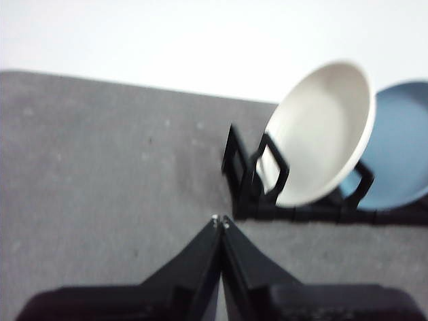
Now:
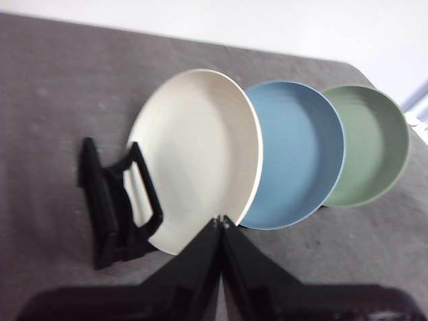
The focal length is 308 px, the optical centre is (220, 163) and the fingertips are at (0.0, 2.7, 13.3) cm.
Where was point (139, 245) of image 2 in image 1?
[269, 207]
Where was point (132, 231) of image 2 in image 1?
[261, 197]
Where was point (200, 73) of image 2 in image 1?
[326, 67]
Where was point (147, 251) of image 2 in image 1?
[275, 212]
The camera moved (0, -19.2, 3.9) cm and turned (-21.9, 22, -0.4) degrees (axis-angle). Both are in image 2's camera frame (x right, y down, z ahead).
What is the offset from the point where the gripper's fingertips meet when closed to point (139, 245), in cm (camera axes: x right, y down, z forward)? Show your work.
Match in image 1: (269, 207)
Lens distortion: small
Corrected for the turn = (269, 207) rotated by (21.9, -22, 0.4) degrees = (147, 86)
Shift in y = 86 - 245 = -159 px
Pixels from centre = 86 - 163 = -77 px
Depth = (focal length × move down - pixels from centre × move ahead) / shift = (308 × (-19.2) - (-77) × 3.9) / (-159) = (-5913.6 - (-300.3)) / (-159) = -5613.3 / (-159) = 35.3 cm
Right of the camera = (x - centre x) × depth / focal length = (139 - 220) × 35.3 / 308 = -9.3 cm
Down from the camera = (y - centre y) × depth / focal length = (245 - 163) × 35.3 / 308 = 9.4 cm
From the fingertips = (right, down, depth) - fingertips = (-9.3, 9.4, 35.3) - (0.0, 2.7, 13.3) = (-9.3, 6.7, 22.0) cm
Between the fingers? no
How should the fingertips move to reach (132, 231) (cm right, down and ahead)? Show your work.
Match in image 1: (261, 197)
Lens distortion: small
Corrected for the turn = (261, 197) rotated by (21.9, -22, 0.4) degrees = (139, 75)
Shift in y = 75 - 231 = -156 px
Pixels from centre = 75 - 163 = -88 px
Depth = (focal length × move down - pixels from centre × move ahead) / shift = (308 × (-19.2) - (-88) × 3.9) / (-156) = (-5913.6 - (-343.2)) / (-156) = -5570.4 / (-156) = 35.7 cm
Right of the camera = (x - centre x) × depth / focal length = (132 - 220) × 35.7 / 308 = -10.2 cm
Down from the camera = (y - centre y) × depth / focal length = (231 - 163) × 35.7 / 308 = 7.9 cm
From the fingertips = (right, down, depth) - fingertips = (-10.2, 7.9, 35.7) - (0.0, 2.7, 13.3) = (-10.2, 5.2, 22.4) cm
Between the fingers? no
